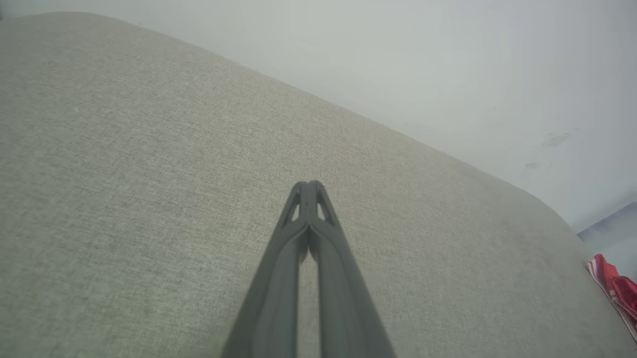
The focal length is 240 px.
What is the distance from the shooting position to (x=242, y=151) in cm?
24.4

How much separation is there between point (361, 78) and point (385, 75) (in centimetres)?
5.8

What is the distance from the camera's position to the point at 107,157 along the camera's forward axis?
0.18 m

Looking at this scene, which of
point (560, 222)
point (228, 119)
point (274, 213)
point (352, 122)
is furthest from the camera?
point (560, 222)

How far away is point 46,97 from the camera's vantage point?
0.20m

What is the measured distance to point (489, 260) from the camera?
0.913ft

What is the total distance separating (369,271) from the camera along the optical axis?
0.20 m

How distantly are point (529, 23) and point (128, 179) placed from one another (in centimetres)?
74.8

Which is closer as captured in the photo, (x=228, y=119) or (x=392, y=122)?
(x=228, y=119)

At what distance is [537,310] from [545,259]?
0.394 feet

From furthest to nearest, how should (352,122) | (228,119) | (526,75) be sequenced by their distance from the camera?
(526,75) → (352,122) → (228,119)

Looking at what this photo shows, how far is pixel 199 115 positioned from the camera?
0.846 ft

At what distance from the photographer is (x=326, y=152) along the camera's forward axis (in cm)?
30.0

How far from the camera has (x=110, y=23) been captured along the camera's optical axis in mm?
341

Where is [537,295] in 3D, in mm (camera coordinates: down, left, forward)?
(149, -259, 272)

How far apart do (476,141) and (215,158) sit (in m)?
0.72

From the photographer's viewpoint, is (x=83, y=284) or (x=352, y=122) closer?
(x=83, y=284)

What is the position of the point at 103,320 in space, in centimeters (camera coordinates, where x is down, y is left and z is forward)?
(7.9, 11.1, 11.9)

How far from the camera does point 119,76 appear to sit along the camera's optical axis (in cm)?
25.6

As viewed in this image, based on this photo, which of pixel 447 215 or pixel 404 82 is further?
pixel 404 82

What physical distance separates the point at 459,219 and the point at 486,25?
1.494 feet

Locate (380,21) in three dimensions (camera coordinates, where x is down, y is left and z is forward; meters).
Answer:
(-0.315, -0.134, 0.511)

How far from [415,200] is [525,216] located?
0.27 meters
